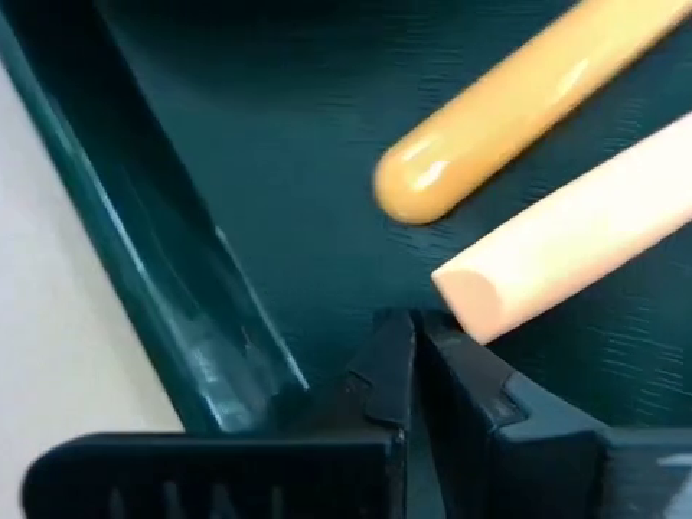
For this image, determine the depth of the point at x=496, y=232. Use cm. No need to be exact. about 10 cm
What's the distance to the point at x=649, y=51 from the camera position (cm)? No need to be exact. about 10 cm
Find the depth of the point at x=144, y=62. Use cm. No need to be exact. about 14 cm
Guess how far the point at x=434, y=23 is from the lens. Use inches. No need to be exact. about 5 in
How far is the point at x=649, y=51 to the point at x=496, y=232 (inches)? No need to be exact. about 2 in
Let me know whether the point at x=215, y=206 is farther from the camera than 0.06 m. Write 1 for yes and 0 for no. 1
